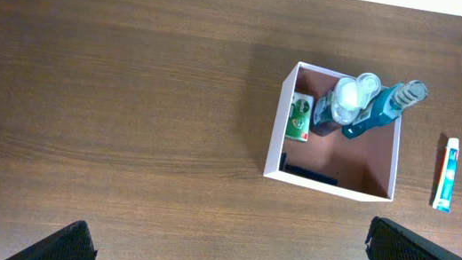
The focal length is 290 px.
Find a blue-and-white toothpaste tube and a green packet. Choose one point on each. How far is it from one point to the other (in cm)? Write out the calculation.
Blue-and-white toothpaste tube: pixel (442, 202), depth ≈ 54.8 cm
Green packet: pixel (301, 103), depth ≈ 53.5 cm
Offset in the image plane ≈ 33.3 cm
Depth offset = 54.8 - 53.5 = 1.3 cm
Distance = √(offset in the image plane² + depth offset²) = √(33.3² + 1.3²) = 33.3 cm
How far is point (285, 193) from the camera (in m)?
0.523
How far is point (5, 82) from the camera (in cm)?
50.8
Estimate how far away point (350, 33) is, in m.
0.621
